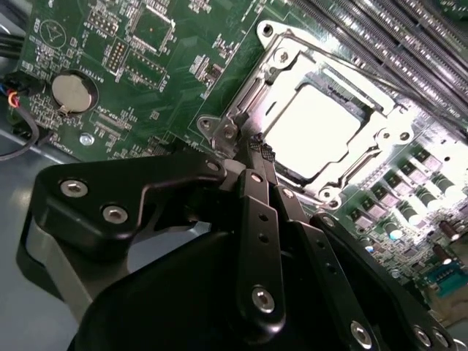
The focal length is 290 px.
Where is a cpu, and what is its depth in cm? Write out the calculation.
Location: (314, 128)
Opposite edges: (287, 168), (336, 102)
Span in the image = √((336 − 287)² + (168 − 102)²) = 82 px
Physical span ≈ 4.3 cm
Depth = focal length × physical span ÷ span in the image = 290 × 4.3 ÷ 82 = 15.2 cm
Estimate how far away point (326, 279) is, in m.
0.076
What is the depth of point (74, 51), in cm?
14.2
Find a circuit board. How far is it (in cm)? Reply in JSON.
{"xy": [147, 66], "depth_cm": 14.4}
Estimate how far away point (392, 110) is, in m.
0.149
